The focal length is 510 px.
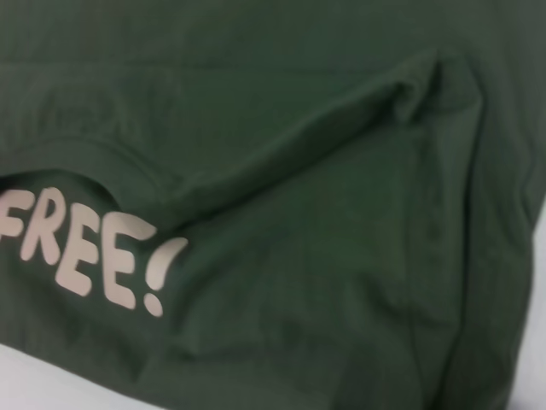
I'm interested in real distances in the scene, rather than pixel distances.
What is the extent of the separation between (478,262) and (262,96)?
151mm

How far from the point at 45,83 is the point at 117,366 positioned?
223 millimetres

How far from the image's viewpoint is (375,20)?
0.29m

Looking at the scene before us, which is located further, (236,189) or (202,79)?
(202,79)

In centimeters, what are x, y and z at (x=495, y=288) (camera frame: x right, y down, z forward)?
(9.4, 3.5, 22.6)

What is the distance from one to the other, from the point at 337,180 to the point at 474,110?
0.239ft

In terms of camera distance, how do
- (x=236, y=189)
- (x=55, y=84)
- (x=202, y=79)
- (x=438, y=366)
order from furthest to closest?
(x=55, y=84) → (x=202, y=79) → (x=236, y=189) → (x=438, y=366)

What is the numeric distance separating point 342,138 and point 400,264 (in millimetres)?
68

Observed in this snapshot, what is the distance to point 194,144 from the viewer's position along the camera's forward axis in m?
0.32

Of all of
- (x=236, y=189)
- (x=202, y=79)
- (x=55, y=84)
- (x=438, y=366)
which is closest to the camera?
(x=438, y=366)

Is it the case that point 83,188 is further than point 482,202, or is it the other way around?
point 83,188

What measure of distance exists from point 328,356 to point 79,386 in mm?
154

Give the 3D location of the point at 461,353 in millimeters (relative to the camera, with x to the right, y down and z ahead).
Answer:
(79, 63, 225)

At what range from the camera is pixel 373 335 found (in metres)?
0.24

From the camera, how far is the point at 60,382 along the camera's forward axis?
309mm

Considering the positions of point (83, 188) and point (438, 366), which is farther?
point (83, 188)

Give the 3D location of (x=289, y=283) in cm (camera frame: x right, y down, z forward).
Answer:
(0.6, 3.9, 26.0)

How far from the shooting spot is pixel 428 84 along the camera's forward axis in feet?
0.83

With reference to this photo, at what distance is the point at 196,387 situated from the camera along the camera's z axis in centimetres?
27.0

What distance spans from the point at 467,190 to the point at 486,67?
62 millimetres

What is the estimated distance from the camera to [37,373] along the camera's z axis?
0.32 metres

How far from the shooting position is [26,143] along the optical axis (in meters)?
0.38

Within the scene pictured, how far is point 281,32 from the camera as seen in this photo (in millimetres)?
312
